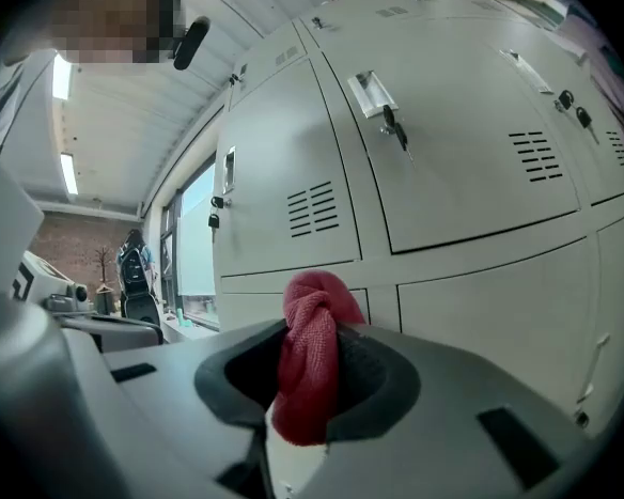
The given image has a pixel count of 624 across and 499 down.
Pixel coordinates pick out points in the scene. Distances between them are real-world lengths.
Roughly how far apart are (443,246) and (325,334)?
0.439 ft

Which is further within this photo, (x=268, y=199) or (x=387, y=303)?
(x=268, y=199)

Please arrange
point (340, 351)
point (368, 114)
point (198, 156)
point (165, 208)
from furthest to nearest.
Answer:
point (165, 208) > point (198, 156) > point (368, 114) > point (340, 351)

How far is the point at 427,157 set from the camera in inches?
5.25

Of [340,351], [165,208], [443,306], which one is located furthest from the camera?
[165,208]

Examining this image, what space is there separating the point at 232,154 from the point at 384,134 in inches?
11.82

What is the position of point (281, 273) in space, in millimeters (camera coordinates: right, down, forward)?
(-41, 32, 216)

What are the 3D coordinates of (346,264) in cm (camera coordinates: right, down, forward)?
(3.8, 1.6, 17.4)

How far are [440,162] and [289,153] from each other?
0.200 meters

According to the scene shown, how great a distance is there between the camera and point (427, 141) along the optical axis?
13.2 centimetres

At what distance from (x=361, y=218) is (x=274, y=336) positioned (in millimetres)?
139

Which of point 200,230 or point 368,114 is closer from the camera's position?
point 368,114

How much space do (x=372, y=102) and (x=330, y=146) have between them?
0.283ft

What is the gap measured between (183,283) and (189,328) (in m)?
0.792

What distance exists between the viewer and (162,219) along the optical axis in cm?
256.9

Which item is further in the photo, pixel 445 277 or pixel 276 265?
pixel 276 265

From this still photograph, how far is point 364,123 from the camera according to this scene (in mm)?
165

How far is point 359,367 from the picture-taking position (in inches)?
2.88

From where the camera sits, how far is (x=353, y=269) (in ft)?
0.559

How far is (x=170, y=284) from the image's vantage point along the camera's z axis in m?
2.257

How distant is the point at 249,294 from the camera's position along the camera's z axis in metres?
0.247

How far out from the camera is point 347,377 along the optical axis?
8.1cm

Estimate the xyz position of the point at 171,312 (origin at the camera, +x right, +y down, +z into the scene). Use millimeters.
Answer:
(-2367, 1098, 2130)
